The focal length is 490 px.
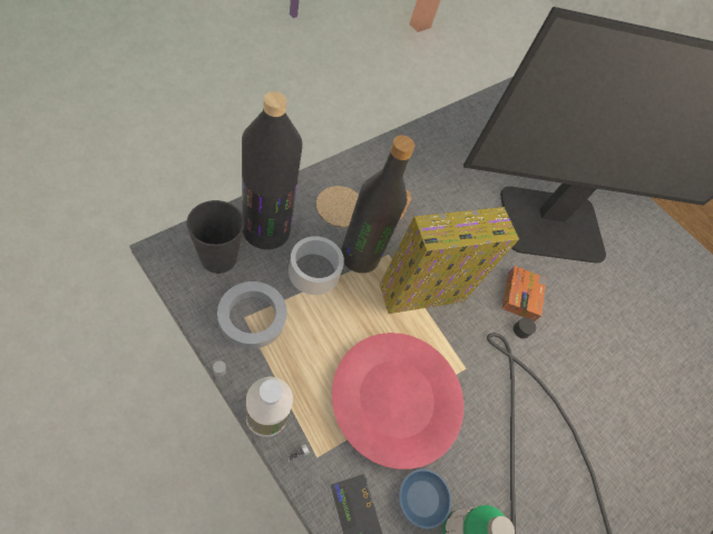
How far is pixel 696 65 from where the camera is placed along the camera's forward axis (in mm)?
708

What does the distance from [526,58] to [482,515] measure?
0.630 m

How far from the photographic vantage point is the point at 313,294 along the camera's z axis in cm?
86.7

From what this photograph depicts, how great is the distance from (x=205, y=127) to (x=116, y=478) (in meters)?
1.427

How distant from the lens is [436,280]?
0.799 m

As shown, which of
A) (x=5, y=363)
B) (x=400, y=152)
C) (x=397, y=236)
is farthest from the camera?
(x=5, y=363)

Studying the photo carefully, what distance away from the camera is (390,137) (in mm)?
1100

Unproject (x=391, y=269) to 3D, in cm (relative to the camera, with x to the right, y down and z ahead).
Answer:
(5.9, 0.5, 83.5)

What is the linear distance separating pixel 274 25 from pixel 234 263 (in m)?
2.160

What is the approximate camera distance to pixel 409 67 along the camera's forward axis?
263.7cm

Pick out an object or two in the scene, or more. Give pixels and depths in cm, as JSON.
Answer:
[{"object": "cup", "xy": [216, 230], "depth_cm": 85.1}, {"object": "box", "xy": [524, 293], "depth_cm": 92.6}, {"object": "cap", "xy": [524, 327], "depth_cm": 89.4}]

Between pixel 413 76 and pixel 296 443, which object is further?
pixel 413 76

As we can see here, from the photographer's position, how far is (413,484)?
74.2cm

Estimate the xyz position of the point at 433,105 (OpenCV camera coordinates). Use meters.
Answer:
(0.396, -0.829, 2.524)

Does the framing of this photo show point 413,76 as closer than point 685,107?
No

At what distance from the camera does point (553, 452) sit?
2.668ft

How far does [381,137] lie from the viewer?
109.4cm

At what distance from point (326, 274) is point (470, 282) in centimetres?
25.5
